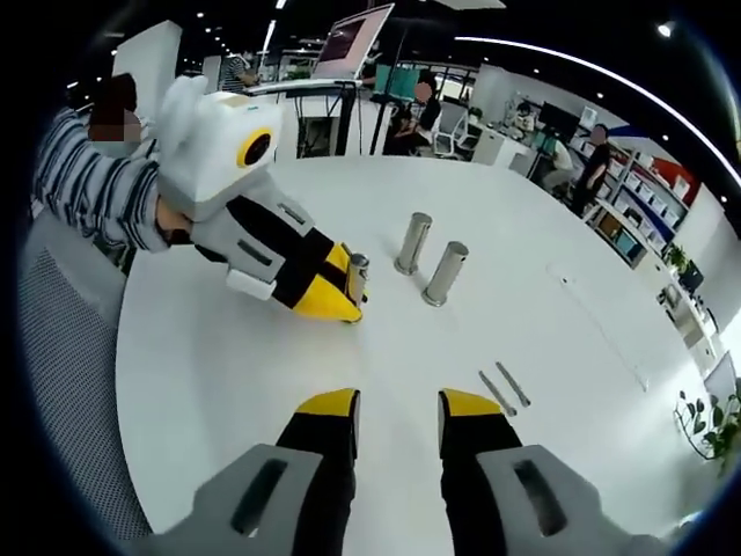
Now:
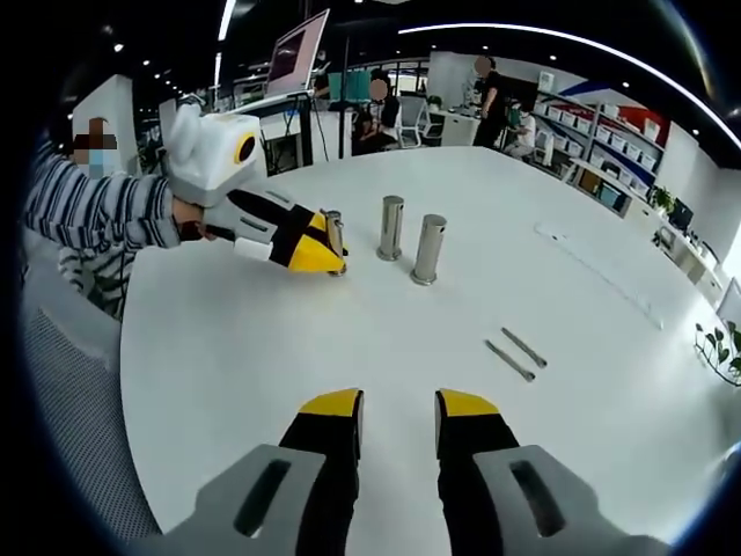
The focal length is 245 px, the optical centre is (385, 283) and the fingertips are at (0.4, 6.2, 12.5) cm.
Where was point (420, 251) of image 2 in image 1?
[437, 273]
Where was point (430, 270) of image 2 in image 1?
[442, 292]
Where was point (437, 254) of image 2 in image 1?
[452, 279]
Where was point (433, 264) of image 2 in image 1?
[446, 288]
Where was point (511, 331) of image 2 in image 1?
[504, 367]
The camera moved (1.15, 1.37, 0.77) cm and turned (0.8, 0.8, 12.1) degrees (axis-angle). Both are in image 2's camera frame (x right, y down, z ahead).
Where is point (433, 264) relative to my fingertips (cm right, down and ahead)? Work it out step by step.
In image 1: (446, 288)
Lens distortion: small
Without the rotation = (446, 288) rotated by (-0.8, -0.8, -12.1) degrees = (442, 279)
Disparity in y = 279 − 264 = 15 px
Pixels from centre = 279 − 283 = -4 px
Depth = (focal length × move down − pixels from centre × move ahead) ÷ disparity = (245 × 1.37 − (-4) × 0.77) ÷ 15 = (335.65 − (-3.08)) ÷ 15 = 338.73 ÷ 15 = 22.6 cm
Right of the camera = (x − centre x) × depth ÷ focal length = (433 − 385) × 22.6 ÷ 245 = 4.4 cm
Down from the camera = (y − centre y) × depth ÷ focal length = (264 − 283) × 22.6 ÷ 245 = -1.8 cm
From the fingertips = (right, down, depth) − fingertips = (4.4, -1.8, 22.6) − (0.4, 6.2, 12.5) = (4.0, -8.0, 10.1) cm
Between the fingers? no
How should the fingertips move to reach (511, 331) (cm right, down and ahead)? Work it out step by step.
In image 1: (504, 367)
Lens distortion: too large to triangulate
Depth ≈ 19.3 cm
Right of the camera ≈ 11.0 cm
Down from the camera ≈ 4.3 cm
From the fingertips = (right, down, depth) − fingertips = (11.0, 4.3, 19.3) − (0.4, 6.2, 12.5) = (10.6, -1.9, 6.8) cm
Between the fingers? no
